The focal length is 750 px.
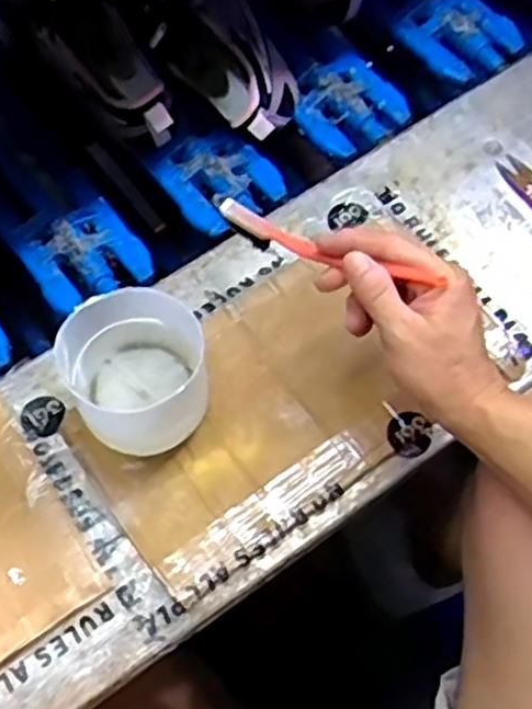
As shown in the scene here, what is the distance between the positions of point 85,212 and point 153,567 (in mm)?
326

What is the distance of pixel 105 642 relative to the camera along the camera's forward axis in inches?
19.02

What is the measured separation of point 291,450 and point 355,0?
45.2 centimetres

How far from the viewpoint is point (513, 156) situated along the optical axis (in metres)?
0.665

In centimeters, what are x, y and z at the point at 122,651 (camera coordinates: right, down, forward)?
(-9.6, 19.8, 48.1)

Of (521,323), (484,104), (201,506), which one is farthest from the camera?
(484,104)

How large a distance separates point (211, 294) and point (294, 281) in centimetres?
6.6

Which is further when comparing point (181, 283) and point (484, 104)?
point (484, 104)

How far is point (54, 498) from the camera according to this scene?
52.0 centimetres

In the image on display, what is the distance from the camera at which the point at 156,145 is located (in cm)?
69.1

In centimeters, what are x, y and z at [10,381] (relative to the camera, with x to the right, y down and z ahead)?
(-19.1, 2.1, 55.8)

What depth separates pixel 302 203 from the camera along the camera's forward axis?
24.89 inches

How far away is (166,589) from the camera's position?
0.496 meters

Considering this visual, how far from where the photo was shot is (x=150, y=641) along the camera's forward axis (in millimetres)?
484

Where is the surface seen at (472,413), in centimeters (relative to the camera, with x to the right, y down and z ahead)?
(12.5, 3.7, 46.4)

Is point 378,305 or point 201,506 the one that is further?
point 201,506

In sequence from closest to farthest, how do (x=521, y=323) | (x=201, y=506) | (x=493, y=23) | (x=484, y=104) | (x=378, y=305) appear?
(x=378, y=305)
(x=201, y=506)
(x=521, y=323)
(x=484, y=104)
(x=493, y=23)

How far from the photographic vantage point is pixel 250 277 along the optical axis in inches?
24.28

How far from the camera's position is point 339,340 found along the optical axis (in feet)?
1.863

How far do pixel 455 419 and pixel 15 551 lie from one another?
0.306m

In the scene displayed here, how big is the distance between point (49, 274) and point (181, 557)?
0.913 feet

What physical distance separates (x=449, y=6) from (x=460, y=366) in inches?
18.62
